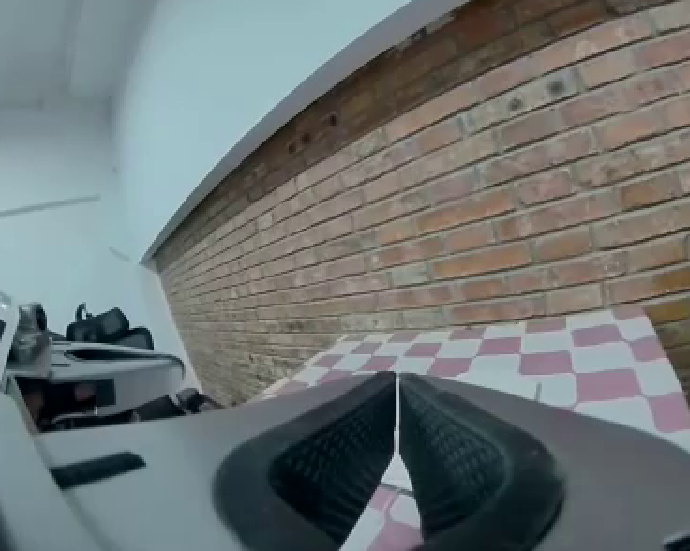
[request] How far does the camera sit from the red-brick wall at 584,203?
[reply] 0.392m
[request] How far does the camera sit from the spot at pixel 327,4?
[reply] 0.464m
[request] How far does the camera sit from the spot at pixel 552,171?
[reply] 0.413m
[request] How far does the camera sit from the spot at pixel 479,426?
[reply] 0.068m
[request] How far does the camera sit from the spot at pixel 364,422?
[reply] 0.091m
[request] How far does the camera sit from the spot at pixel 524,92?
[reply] 0.396m
